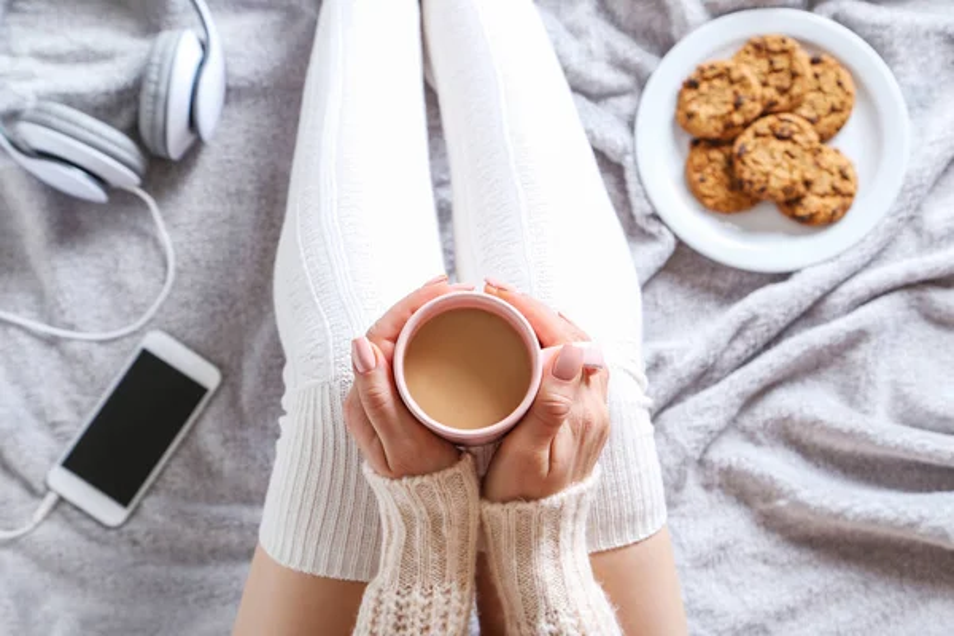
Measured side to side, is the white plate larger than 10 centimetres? Yes
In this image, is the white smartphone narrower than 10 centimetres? Yes
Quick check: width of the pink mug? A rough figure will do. Approx. 8 centimetres
